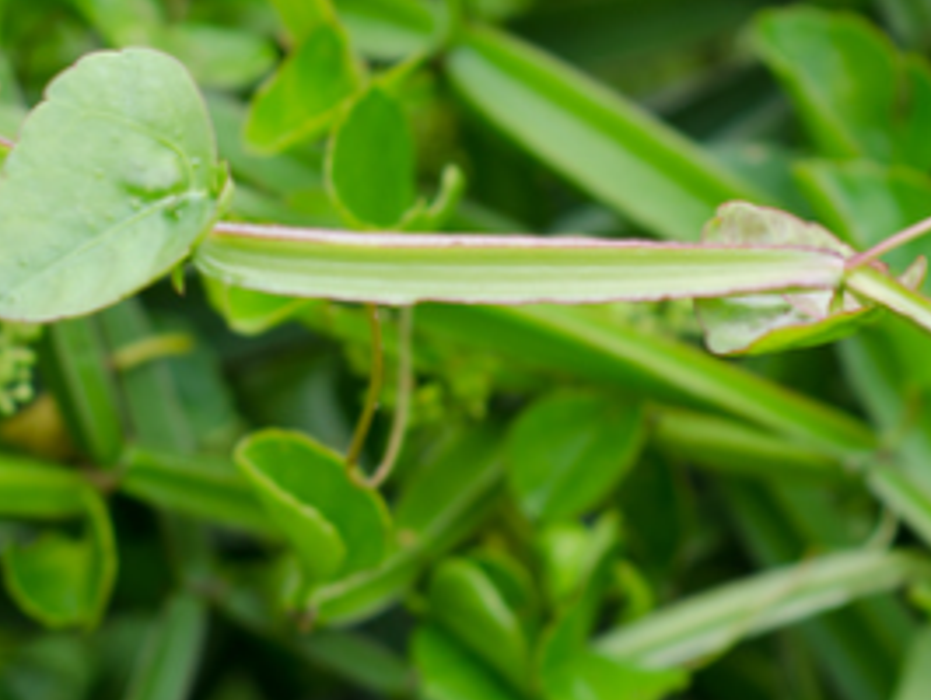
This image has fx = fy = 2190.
What's the real length of the light green leaf near (99,190), longest dimension in cm? Just the number.
4.2
From this photo, how wide is the light green leaf near (99,190) in cm? Just the number.
2.8
